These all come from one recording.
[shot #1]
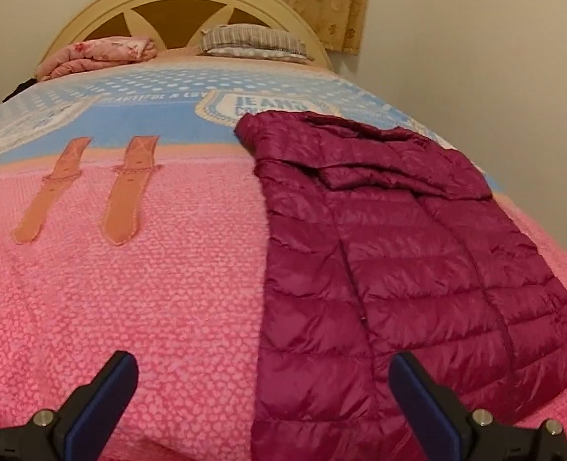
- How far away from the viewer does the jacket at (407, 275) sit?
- Approximately 26.0 cm.
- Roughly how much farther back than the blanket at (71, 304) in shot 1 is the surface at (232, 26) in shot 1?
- Approximately 123.0 cm.
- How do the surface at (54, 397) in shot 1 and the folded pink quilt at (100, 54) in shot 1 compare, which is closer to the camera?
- The surface at (54, 397) in shot 1.
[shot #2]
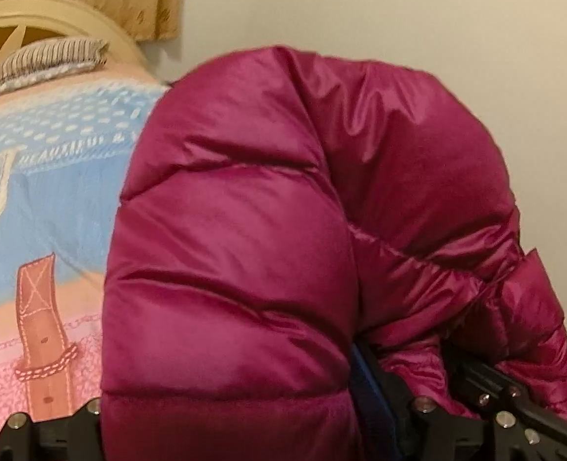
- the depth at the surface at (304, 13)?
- Approximately 126.6 cm.
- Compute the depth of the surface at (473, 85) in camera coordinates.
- Approximately 78.4 cm.
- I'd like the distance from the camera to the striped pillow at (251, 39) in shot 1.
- Approximately 139.0 cm.
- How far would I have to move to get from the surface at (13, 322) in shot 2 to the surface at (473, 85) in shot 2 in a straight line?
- Approximately 121.5 cm.
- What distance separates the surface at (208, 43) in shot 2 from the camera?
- Approximately 155.2 cm.
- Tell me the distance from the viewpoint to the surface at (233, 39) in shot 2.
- Approximately 162.4 cm.
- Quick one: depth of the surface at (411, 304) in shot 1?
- Approximately 23.7 cm.
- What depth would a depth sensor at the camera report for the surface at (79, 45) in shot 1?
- Approximately 97.3 cm.
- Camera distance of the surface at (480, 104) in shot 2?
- Approximately 78.9 cm.
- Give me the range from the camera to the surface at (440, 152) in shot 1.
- Approximately 55.1 cm.
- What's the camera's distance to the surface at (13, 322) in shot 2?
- Approximately 17.7 cm.
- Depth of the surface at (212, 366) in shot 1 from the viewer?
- Approximately 18.2 cm.
